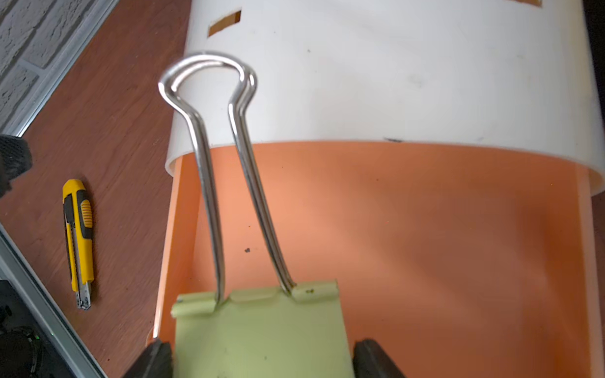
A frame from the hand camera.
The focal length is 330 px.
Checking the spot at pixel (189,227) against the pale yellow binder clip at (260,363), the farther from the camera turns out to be the spot at pixel (189,227).
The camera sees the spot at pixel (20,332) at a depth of 15.0 in.
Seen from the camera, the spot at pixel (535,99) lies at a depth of 4.9 in.
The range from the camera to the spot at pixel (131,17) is 17.3 in.
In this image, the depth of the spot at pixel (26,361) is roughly 14.4 in.
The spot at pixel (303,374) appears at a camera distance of 3.4 in.
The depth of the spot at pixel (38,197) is 16.8 in.
